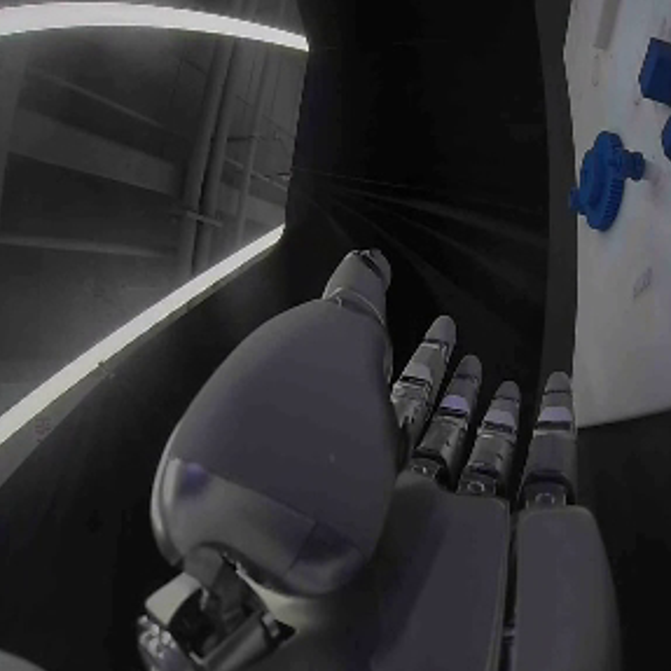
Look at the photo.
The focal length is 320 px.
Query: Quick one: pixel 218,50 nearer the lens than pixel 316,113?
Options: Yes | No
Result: No
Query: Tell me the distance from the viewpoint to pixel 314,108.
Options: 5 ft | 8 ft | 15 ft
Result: 5 ft
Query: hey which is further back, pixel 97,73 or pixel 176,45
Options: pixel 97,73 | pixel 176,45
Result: pixel 176,45
